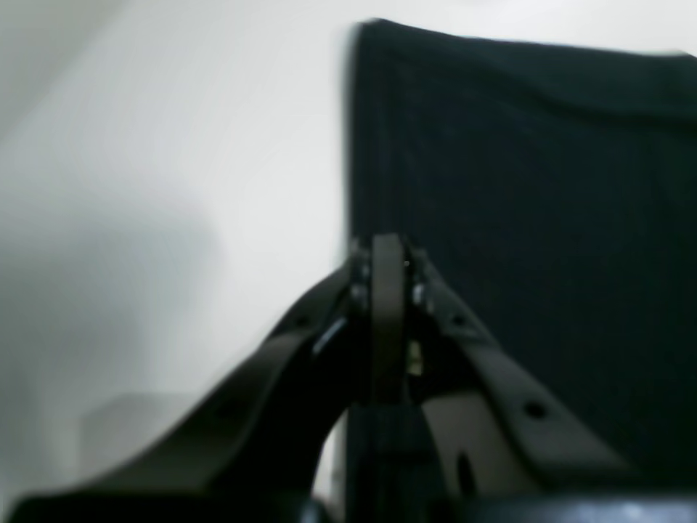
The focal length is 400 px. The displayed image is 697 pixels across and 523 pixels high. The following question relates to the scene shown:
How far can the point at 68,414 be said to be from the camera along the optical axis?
0.185 meters

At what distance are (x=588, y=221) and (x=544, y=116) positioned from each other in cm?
5.9

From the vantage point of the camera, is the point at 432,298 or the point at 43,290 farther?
the point at 43,290

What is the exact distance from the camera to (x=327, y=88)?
19.5 centimetres

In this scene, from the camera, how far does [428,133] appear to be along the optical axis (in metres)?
0.188

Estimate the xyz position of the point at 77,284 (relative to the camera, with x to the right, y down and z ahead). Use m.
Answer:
(-0.125, 0.011, 0.194)

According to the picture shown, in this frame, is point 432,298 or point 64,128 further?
point 64,128

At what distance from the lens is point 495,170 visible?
18.6cm

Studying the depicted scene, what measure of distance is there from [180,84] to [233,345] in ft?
0.425

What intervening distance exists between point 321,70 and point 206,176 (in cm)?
7.6

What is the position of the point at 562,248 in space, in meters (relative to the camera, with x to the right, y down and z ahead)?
(0.103, -0.007, 0.182)

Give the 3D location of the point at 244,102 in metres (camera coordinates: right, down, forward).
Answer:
(-0.050, -0.077, 0.198)

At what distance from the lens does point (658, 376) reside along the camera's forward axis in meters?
0.181

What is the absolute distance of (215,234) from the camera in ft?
0.624

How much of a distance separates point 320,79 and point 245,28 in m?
0.048

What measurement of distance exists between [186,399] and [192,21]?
0.184m

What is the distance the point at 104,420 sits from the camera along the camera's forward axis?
0.603ft

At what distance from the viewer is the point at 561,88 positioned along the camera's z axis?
201 millimetres

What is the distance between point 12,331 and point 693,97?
0.367 m

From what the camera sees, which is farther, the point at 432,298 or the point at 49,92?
the point at 49,92

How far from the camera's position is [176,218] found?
0.193 metres
